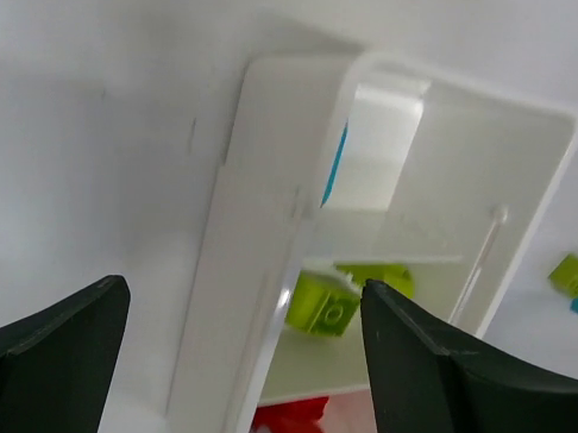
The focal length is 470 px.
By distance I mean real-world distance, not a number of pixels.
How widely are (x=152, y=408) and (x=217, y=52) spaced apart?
0.720ft

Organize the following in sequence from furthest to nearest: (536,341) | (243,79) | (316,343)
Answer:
(536,341), (316,343), (243,79)

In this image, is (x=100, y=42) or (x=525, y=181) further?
(x=525, y=181)

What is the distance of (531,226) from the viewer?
242 mm

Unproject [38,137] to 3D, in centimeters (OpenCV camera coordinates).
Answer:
(-10.8, -3.4, 19.6)

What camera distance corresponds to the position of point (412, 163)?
305 mm

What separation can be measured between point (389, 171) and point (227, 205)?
123 millimetres

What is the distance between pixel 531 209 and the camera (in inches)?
9.48

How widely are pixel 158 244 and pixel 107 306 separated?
0.120 meters

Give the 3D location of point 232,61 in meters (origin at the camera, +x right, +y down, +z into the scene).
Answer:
(-0.027, -0.074, 0.226)

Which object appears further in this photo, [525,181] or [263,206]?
[525,181]

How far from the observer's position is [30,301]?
0.729 ft

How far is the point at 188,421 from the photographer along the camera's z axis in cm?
25.7

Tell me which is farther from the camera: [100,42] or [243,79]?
[243,79]

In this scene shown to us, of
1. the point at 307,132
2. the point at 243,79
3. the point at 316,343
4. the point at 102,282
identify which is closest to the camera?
the point at 102,282

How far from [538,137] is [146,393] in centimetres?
26.2

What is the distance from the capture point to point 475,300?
26.2 centimetres

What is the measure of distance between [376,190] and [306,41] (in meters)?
0.110

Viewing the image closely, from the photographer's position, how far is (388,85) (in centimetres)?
27.8

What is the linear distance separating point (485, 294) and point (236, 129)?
16.0cm

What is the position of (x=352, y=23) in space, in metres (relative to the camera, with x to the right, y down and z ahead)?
(0.033, -0.101, 0.250)

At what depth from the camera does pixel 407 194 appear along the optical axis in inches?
12.12

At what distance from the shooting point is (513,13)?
30.4 cm
